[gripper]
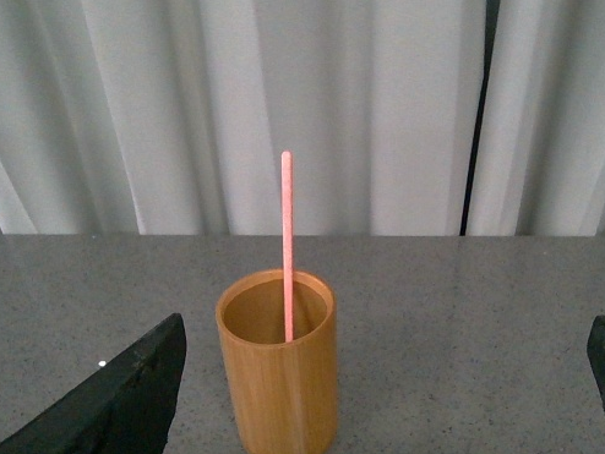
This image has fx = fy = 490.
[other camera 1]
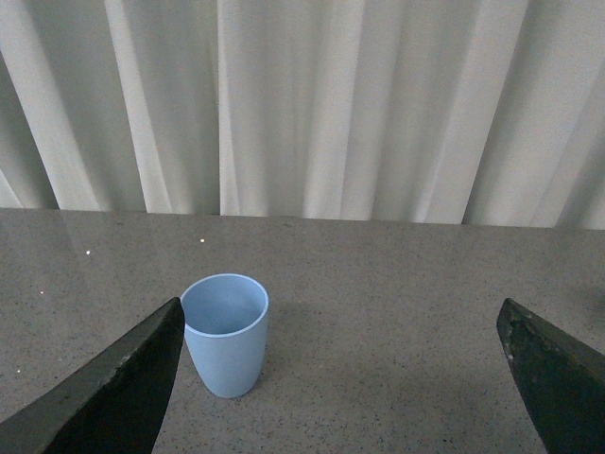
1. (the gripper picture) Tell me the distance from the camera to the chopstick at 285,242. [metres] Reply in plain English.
Roughly 0.357m from the viewpoint.
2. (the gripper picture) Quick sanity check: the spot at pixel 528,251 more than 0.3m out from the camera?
Yes
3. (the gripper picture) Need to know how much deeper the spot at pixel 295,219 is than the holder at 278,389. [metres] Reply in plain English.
0.329m.
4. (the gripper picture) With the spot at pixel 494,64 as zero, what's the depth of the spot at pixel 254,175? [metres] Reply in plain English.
The spot at pixel 254,175 is 0.084m farther back.
